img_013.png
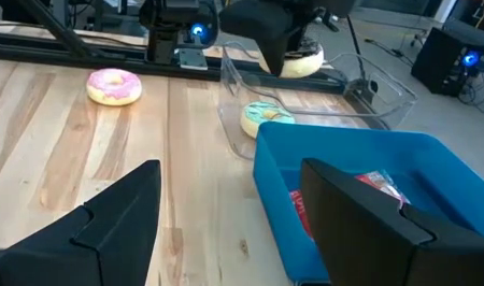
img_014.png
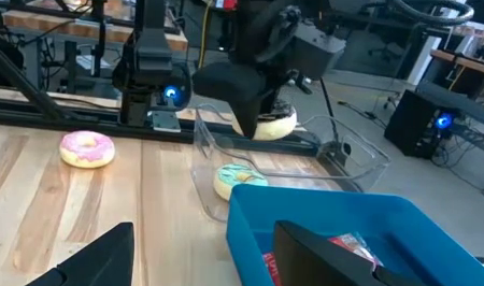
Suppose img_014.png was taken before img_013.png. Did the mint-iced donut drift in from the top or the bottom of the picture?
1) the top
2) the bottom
2
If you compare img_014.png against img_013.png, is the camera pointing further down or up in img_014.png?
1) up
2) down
1
